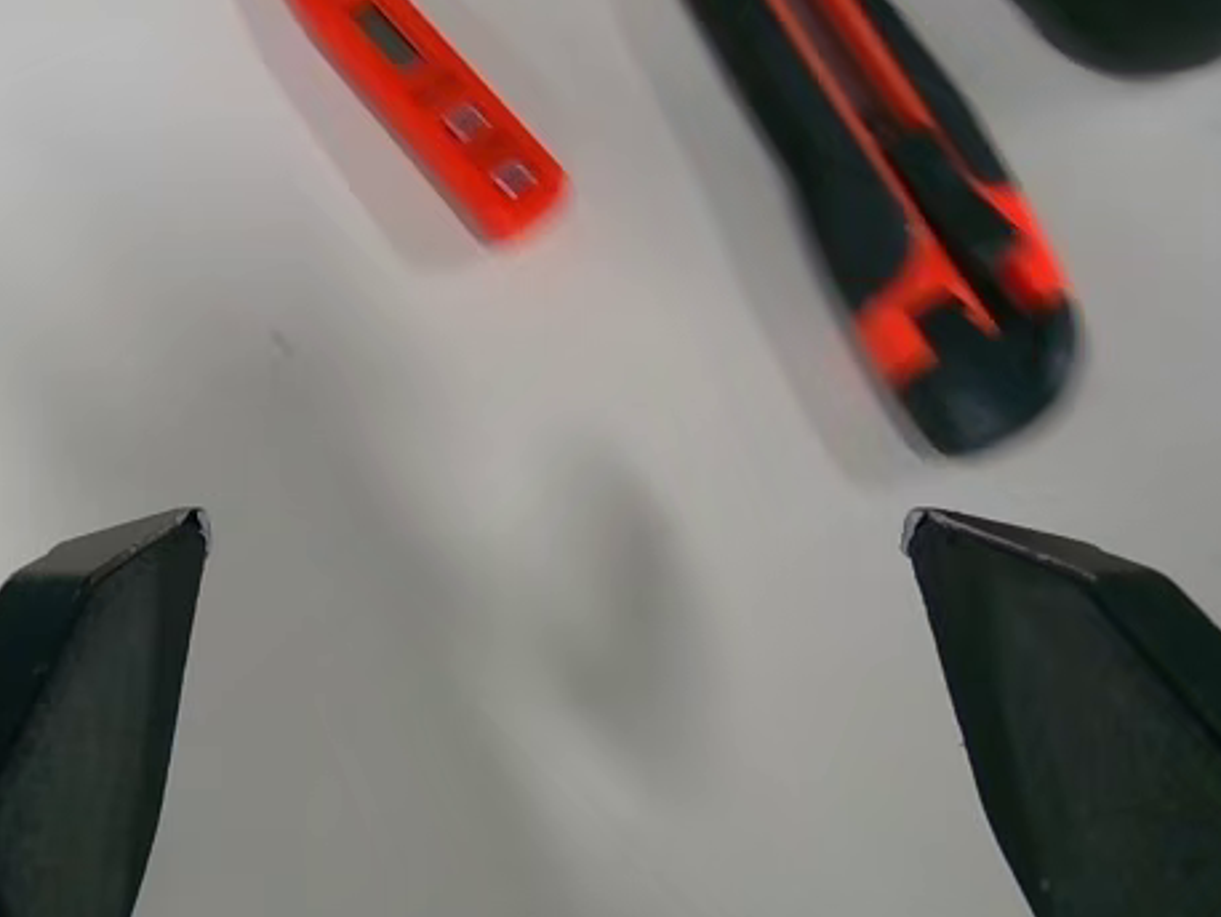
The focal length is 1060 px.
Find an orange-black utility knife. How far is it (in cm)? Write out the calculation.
Location: (942, 265)
Opposite edges: (788, 161), (947, 80)
Size in the image = √((947 - 788)² + (161 - 80)²) = 178 px
Real size ≈ 2.9 cm
Distance from the camera = focal length · real size / size in the image = 1060 · 2.9 / 178 = 17.3 cm
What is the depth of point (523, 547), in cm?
15.9
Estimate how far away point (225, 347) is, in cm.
15.7
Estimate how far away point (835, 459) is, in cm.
16.7
